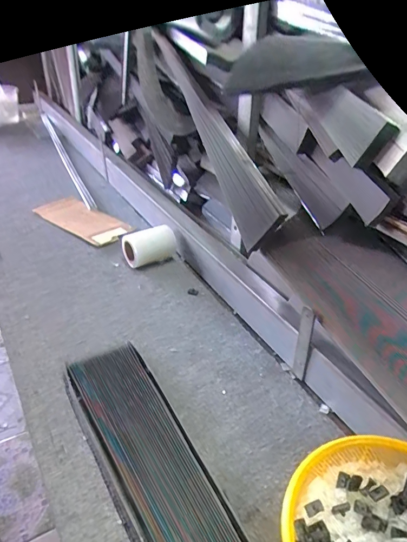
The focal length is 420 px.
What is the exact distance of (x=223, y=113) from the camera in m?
0.81

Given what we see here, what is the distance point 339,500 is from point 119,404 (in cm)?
31.9

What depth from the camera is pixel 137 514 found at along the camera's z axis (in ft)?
1.65

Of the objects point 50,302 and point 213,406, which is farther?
point 50,302

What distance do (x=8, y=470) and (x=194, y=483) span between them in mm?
1502

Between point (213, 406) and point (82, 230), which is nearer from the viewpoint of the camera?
point (213, 406)

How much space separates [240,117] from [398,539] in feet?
2.22

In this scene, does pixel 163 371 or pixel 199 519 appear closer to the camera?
pixel 199 519

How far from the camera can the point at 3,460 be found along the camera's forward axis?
1.71 m

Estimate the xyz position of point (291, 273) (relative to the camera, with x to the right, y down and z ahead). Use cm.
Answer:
(14.1, 0.4, 66.0)

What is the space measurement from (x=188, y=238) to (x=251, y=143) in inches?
10.14

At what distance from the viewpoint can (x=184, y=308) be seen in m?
0.86

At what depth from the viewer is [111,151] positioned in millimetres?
1373

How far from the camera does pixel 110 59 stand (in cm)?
122.0

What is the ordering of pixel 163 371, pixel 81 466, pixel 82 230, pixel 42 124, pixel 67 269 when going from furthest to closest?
pixel 42 124
pixel 82 230
pixel 67 269
pixel 163 371
pixel 81 466

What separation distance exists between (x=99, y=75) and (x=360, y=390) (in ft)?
3.97

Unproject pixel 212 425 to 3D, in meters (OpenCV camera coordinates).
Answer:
(0.014, 0.228, 0.614)

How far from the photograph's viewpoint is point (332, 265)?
0.61 metres

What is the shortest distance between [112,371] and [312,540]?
1.205 feet

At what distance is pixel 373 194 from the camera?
1.864 ft

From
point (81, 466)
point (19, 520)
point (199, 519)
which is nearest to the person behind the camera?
point (199, 519)

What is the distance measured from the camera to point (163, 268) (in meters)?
0.98

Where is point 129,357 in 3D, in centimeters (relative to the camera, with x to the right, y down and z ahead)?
(-12.4, 14.6, 70.0)
